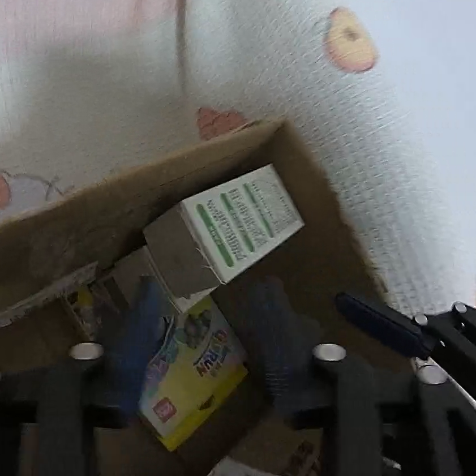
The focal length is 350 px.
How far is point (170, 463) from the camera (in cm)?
24.8
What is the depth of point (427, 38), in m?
0.266
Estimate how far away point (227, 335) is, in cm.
32.1
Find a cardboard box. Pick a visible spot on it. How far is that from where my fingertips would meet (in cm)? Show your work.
Where the fingertips would meet: pixel (214, 287), depth ≈ 13.1 cm
Cardboard box: pixel (224, 227), depth ≈ 18.8 cm
Ahead = object depth - fingertip depth = 18.8 - 13.1 = 5.7 cm
Right of the fingertips ≈ 0.6 cm
Down from the fingertips ≈ -1.8 cm
Distance = √(ahead² + right² + down²) = √(5.7² + 0.6² + (-1.8)²) = 6.0 cm
